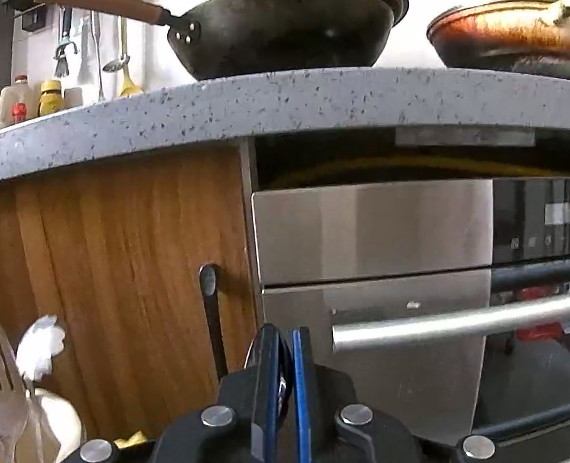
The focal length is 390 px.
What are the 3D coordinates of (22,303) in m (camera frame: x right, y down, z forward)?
(-0.258, 0.068, 0.313)

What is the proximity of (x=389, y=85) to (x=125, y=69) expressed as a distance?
2.391ft

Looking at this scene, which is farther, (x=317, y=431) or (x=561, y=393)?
(x=561, y=393)

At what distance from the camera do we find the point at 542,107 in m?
0.249

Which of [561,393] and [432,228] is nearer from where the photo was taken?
[432,228]

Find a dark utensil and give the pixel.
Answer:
[283, 375]

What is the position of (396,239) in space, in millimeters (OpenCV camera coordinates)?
(89, 6, 299)

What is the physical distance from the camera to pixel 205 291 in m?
0.288

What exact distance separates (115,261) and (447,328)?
0.891ft

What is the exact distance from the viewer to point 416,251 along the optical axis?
0.300 meters

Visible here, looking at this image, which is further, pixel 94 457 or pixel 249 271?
pixel 249 271

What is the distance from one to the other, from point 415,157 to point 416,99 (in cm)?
14.2

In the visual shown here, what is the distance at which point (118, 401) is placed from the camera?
0.329 metres

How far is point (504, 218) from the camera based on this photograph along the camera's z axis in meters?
0.295

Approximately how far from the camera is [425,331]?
266mm

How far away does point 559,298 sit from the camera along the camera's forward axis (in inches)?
10.46

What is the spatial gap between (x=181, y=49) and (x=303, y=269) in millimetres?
384

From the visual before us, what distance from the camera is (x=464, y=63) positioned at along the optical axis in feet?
1.813
